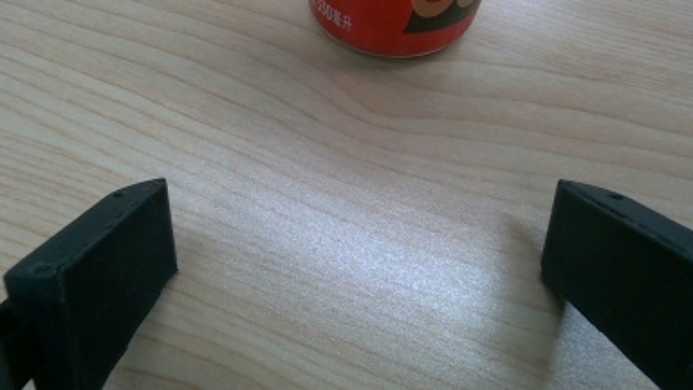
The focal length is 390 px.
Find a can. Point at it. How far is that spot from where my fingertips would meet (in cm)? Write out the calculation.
Where the fingertips would meet: at (353, 195), depth ~ 11.2 cm
Can: at (396, 2), depth ~ 10.6 cm
Ahead = object depth - fingertip depth = 10.6 - 11.2 = -0.6 cm
Right of the fingertips ~ 1.1 cm
Down from the fingertips ~ -5.2 cm
Distance = sqrt(ahead**2 + right**2 + down**2) = sqrt((-0.6)**2 + 1.1**2 + (-5.2)**2) = 5.3 cm
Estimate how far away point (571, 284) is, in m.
0.077
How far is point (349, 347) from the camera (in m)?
0.090
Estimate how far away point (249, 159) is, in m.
0.112
